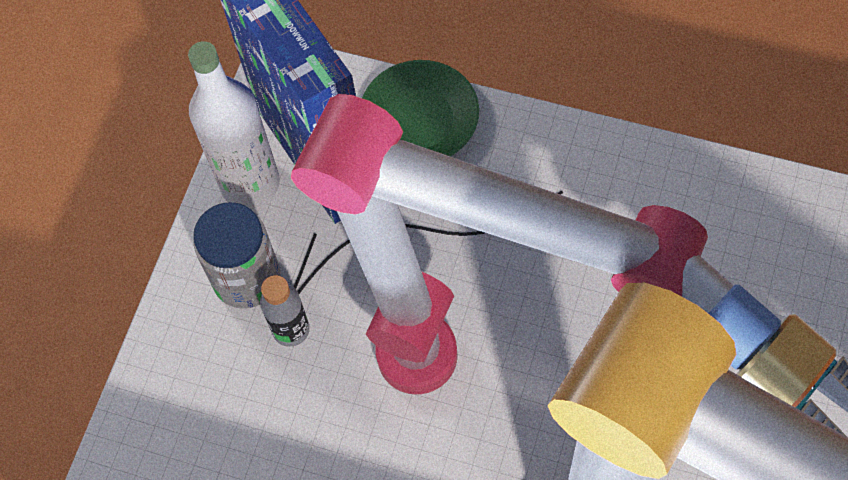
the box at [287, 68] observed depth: 1.50 m.
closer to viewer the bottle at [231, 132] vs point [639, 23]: The bottle at [231, 132].
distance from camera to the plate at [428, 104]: 1.82 m.
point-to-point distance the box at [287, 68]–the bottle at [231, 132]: 0.14 m.
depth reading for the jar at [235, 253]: 1.60 m.
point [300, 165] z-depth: 1.22 m.
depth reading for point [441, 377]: 1.64 m.
